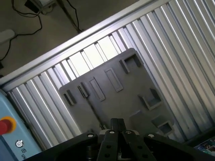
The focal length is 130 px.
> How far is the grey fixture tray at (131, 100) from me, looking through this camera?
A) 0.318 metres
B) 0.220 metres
A)
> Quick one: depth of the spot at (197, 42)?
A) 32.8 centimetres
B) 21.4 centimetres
A)
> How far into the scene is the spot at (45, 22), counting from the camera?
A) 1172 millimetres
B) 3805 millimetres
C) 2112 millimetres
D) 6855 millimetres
A)
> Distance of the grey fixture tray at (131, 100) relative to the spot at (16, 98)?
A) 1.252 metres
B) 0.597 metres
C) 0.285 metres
C)
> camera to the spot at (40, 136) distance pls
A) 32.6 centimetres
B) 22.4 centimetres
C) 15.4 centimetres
A)
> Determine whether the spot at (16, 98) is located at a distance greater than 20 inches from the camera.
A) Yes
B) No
B)
